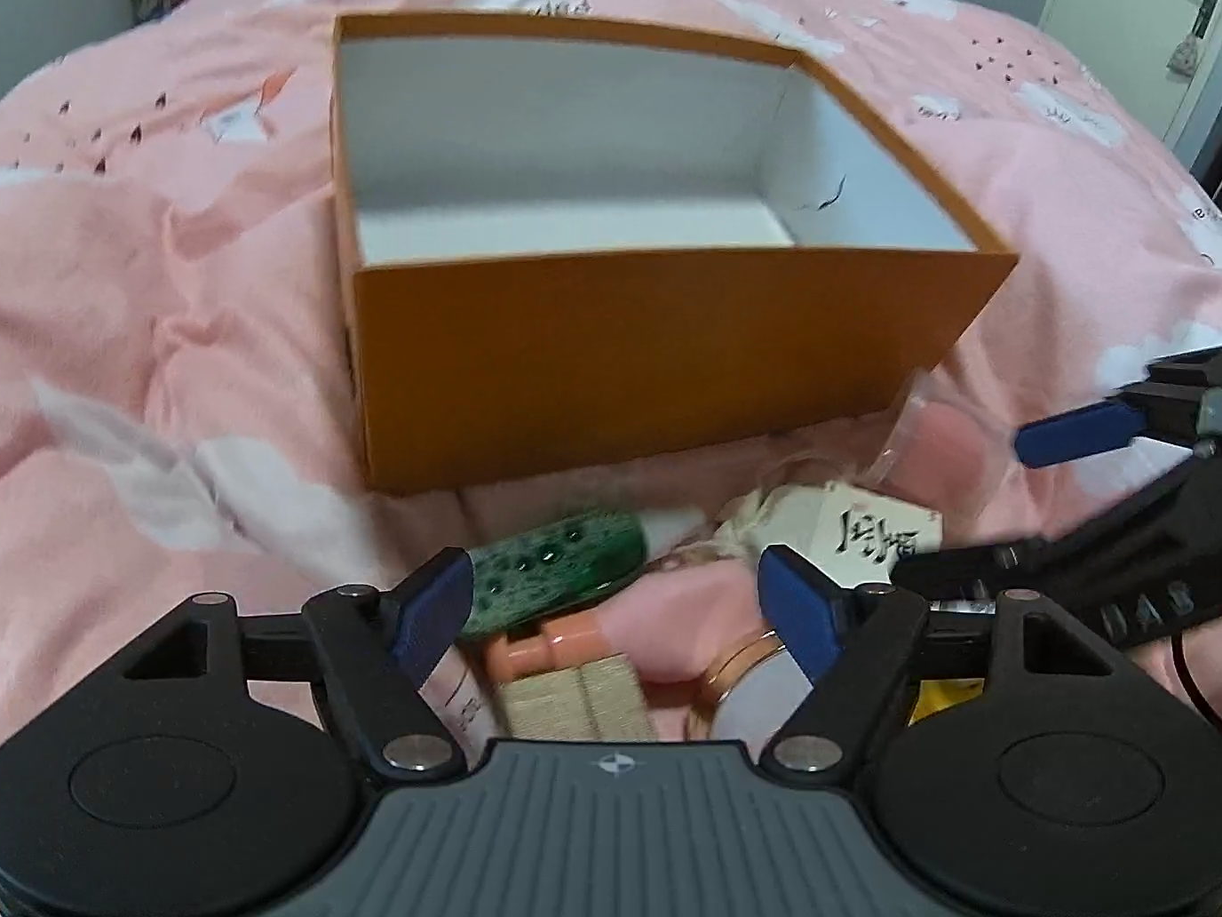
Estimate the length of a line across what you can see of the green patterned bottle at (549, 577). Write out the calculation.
Actual size ≈ 3.2 cm
Edges: (533, 528), (562, 613)
Size in the image = sqrt((562 - 533)^2 + (613 - 528)^2) = 90 px
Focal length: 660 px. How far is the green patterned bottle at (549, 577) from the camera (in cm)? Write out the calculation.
Depth = focal length * actual size / size in the image = 660 * 3.2 / 90 = 23.5 cm
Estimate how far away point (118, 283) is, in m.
0.23
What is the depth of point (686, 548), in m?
0.27
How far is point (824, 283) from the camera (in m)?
0.23
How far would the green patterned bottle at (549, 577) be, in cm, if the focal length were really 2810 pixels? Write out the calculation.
Depth = focal length * actual size / size in the image = 2810 * 3.2 / 90 = 99.9 cm
